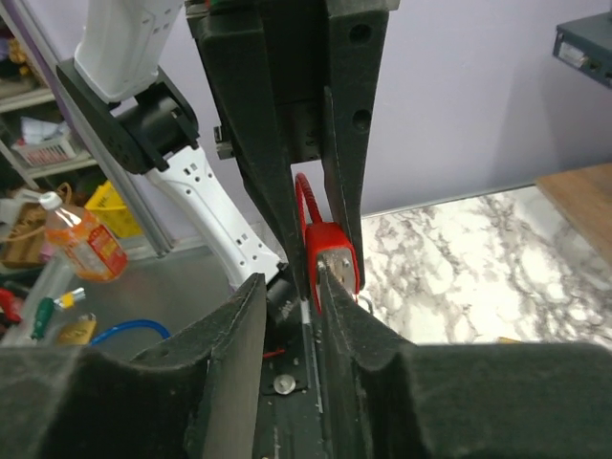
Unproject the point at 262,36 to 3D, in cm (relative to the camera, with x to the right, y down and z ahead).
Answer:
(-1.5, -6.4, 12.3)

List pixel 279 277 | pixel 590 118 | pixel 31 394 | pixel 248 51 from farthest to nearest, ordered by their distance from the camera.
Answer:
pixel 590 118
pixel 279 277
pixel 248 51
pixel 31 394

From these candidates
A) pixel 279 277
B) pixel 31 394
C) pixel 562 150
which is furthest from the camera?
pixel 562 150

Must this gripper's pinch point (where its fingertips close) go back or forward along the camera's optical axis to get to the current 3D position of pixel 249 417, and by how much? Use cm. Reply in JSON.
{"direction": "back", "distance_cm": 5.0}

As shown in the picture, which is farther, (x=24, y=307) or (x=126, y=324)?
(x=24, y=307)

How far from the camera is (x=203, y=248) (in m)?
0.796

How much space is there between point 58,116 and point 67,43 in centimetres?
183.0

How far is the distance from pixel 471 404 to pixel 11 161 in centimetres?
260.0

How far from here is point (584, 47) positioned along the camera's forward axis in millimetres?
485

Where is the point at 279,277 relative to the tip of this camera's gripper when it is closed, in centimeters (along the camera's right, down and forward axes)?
(-3.3, 4.2, 35.6)

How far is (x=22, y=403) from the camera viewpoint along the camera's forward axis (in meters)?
0.032

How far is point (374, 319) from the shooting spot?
95 millimetres

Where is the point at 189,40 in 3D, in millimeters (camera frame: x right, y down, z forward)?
(-182, -293, 571)

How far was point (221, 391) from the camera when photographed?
2.70 inches

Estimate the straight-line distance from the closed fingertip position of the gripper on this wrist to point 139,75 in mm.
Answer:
305

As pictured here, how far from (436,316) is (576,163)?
503mm

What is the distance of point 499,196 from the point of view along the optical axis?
2.446ft

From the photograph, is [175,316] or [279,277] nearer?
[279,277]

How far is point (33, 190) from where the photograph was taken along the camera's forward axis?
2.118 metres

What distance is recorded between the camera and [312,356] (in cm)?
56.9

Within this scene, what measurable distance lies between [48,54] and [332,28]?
0.600 metres

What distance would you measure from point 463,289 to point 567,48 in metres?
0.376

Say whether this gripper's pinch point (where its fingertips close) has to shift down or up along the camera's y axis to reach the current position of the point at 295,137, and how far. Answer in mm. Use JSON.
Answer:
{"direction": "up", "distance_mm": 67}

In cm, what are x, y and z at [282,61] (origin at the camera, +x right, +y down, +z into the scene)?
(-1.0, -6.8, 14.9)

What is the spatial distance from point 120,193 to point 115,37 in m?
0.449

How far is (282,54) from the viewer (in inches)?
5.76

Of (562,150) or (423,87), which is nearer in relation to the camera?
(423,87)
